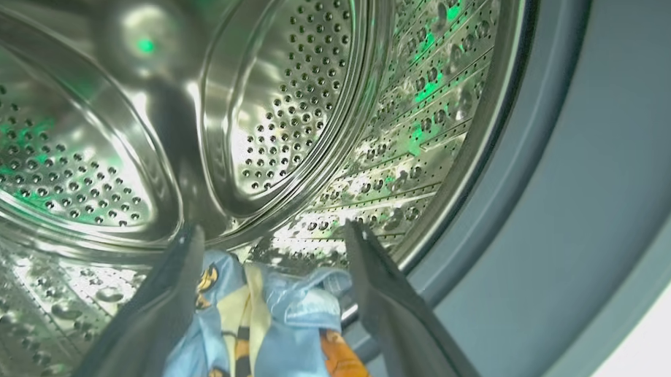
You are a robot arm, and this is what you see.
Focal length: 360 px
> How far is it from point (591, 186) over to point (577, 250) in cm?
2.2
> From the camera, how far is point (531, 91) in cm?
15.0
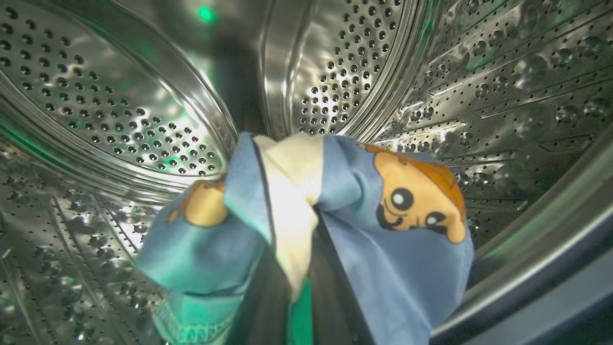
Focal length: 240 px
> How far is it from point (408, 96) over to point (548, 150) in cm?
15.5
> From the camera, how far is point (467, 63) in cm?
23.1
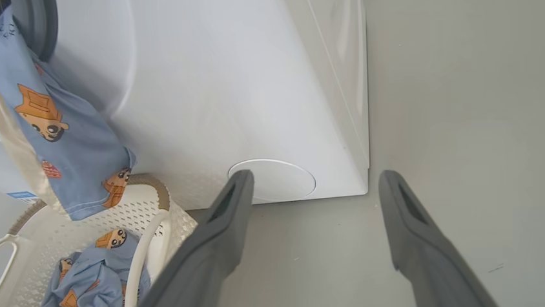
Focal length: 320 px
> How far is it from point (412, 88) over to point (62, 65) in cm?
43.7
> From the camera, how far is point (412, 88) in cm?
45.9
